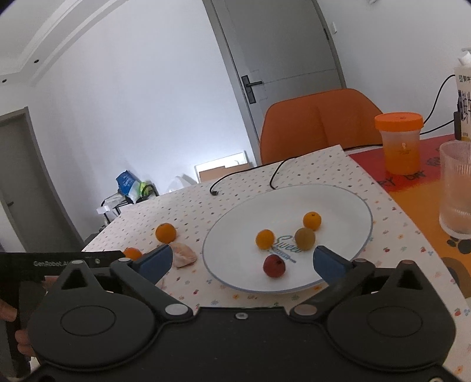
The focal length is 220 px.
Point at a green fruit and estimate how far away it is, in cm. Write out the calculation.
Pixel: (304, 238)
Opposite edges: (304, 227), (304, 251)
Span in pixels = 251 - 227 = 24 px
Real span ~ 2.8 cm
Distance = focal length * real span / span in pixels = 220 * 2.8 / 24 = 25.7 cm
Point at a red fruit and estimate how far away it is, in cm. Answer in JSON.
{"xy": [274, 265], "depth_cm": 22.0}
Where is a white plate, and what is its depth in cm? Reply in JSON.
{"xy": [347, 205], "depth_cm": 26.3}
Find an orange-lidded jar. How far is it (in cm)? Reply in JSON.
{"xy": [400, 141], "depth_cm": 30.6}
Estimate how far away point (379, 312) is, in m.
0.048
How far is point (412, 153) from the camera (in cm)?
30.6
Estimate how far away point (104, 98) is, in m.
1.693
